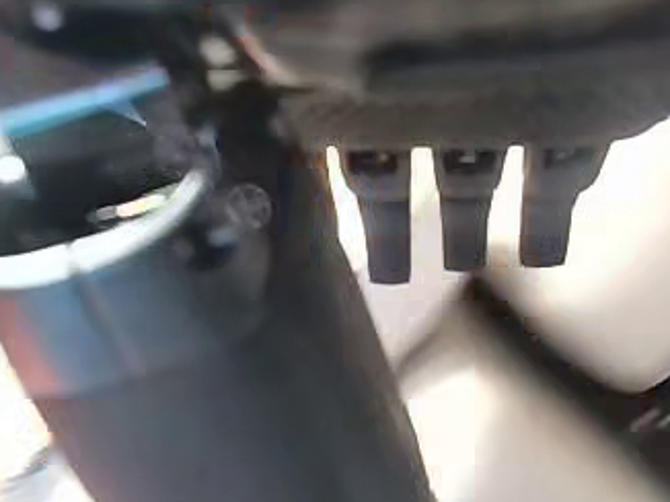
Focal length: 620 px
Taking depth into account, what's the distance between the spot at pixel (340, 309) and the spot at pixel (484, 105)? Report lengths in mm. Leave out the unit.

29

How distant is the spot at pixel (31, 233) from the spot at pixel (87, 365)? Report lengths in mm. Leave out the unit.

15

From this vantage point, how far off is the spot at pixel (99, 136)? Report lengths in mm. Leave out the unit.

62

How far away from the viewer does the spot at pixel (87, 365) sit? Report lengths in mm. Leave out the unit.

69

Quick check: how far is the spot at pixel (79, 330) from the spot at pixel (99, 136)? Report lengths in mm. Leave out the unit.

20

